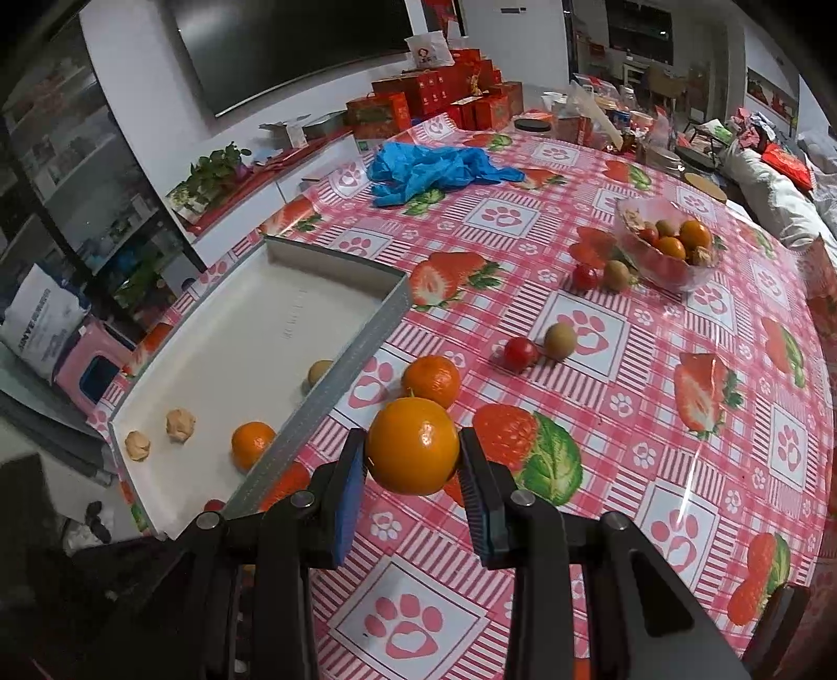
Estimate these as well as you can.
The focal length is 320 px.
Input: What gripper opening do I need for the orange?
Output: ~0.031 m
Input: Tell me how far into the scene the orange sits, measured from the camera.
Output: ~0.099 m
